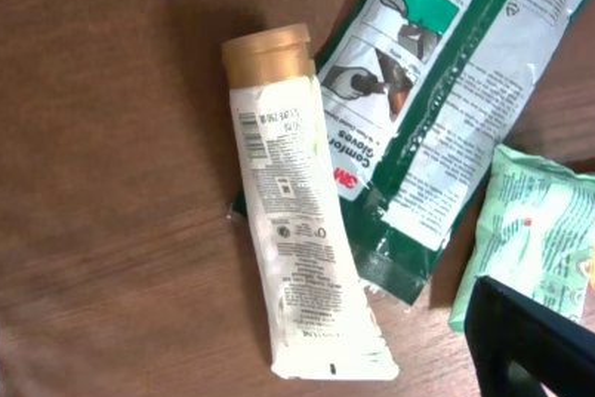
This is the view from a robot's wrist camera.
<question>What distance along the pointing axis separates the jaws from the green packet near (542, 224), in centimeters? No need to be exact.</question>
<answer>Approximately 17 centimeters</answer>
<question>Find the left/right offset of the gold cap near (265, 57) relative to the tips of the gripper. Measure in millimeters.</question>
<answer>17 millimeters to the right</answer>
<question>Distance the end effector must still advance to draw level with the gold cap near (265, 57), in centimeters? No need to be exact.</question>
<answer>Approximately 16 centimeters</answer>
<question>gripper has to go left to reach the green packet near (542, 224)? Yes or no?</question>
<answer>No</answer>
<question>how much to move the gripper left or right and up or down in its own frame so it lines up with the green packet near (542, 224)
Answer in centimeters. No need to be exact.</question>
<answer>19 centimeters to the right / 10 centimeters down</answer>
